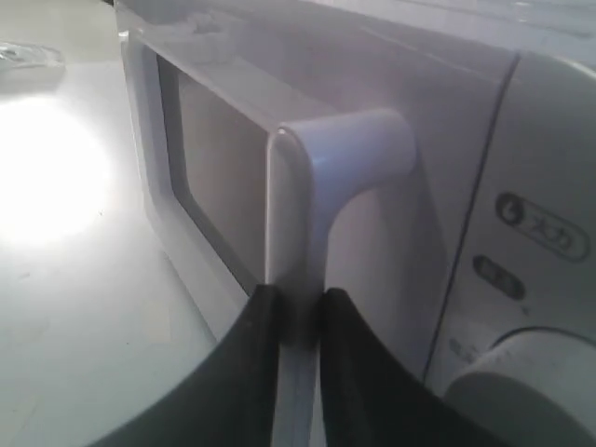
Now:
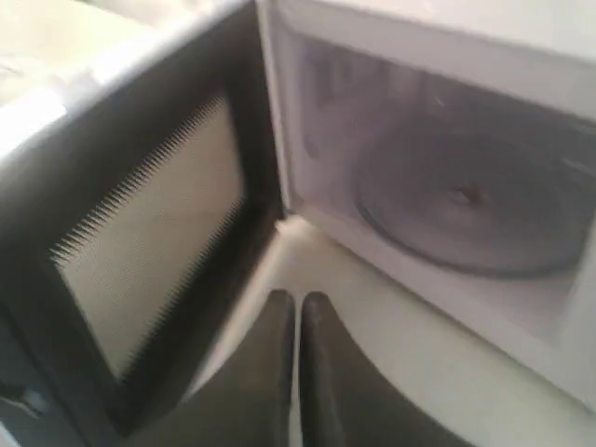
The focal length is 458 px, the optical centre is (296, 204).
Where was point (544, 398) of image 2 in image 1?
out of view
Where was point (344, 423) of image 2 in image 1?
on the gripper
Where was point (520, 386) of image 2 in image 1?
out of view
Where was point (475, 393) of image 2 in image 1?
out of view
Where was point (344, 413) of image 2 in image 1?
on the gripper
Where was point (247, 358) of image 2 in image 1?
on the gripper
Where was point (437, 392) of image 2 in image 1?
out of view
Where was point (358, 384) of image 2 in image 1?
on the gripper
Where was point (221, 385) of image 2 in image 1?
on the gripper
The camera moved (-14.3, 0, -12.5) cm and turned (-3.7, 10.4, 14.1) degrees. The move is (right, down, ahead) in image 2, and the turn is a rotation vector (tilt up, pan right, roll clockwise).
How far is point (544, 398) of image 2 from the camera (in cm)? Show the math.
In image 1: out of view, so can't triangulate
Estimated depth ≈ 36.1 cm
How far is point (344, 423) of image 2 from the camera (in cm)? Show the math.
In image 1: it moves with the camera, so can't triangulate
Estimated depth ≈ 6.4 cm
